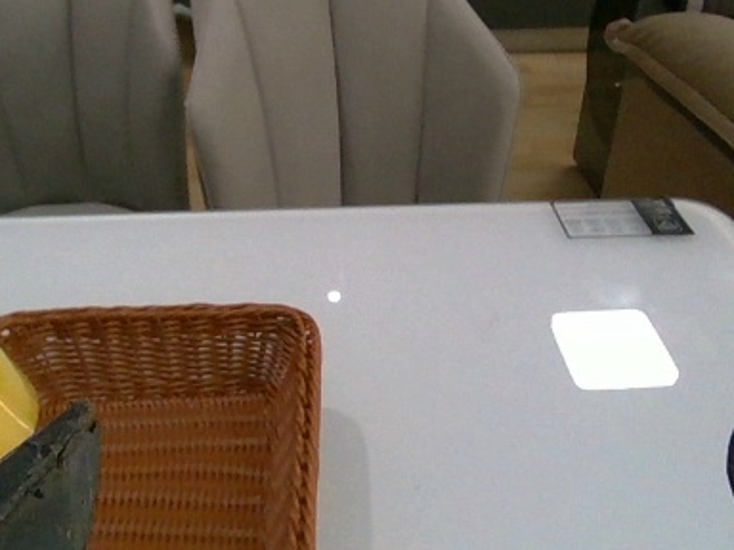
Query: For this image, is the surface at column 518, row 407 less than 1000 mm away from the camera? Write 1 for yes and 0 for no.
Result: 1
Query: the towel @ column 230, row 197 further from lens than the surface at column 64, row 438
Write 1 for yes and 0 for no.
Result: Not in this picture
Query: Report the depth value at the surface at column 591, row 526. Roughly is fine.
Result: ~498 mm
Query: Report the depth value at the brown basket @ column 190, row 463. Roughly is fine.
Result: ~506 mm
